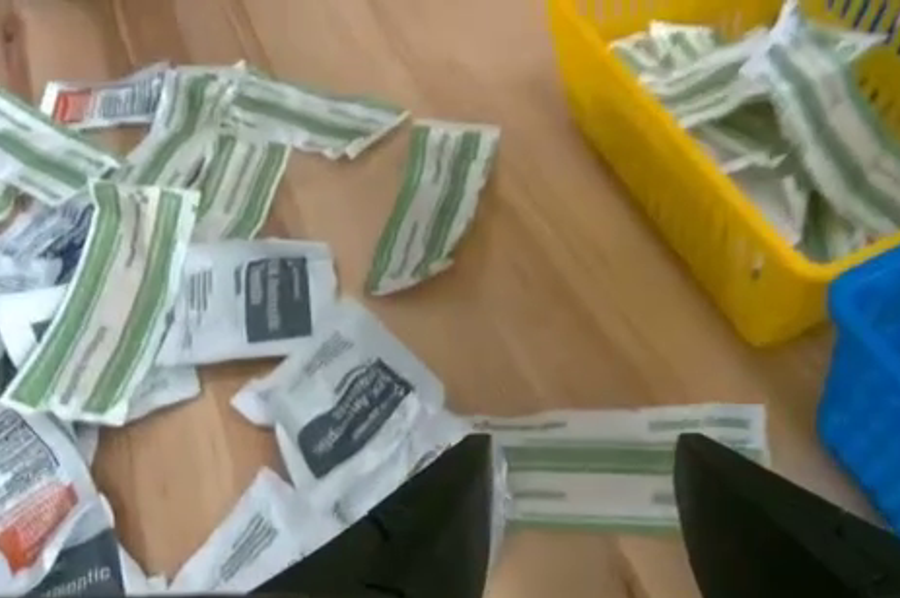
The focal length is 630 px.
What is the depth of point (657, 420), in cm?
17.6
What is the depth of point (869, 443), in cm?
14.8
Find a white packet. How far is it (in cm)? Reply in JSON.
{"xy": [259, 282], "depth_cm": 20.9}
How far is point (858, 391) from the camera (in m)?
0.14
